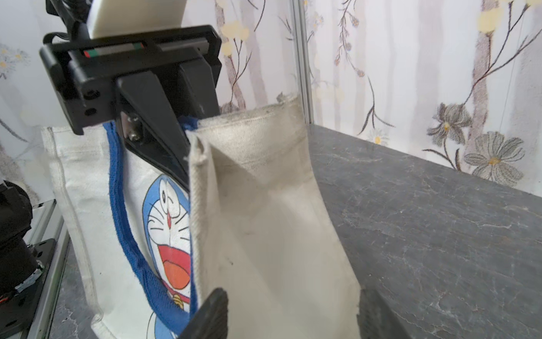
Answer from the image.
whether the blue handle located at (117, 187) is farther from the viewer than pixel (149, 82)
yes
whether pixel (7, 328) is farther from the viewer than pixel (362, 307)
yes
whether pixel (423, 126) is farther from the viewer than pixel (366, 90)
no
whether pixel (232, 68) is farther from the viewer than pixel (79, 131)
yes
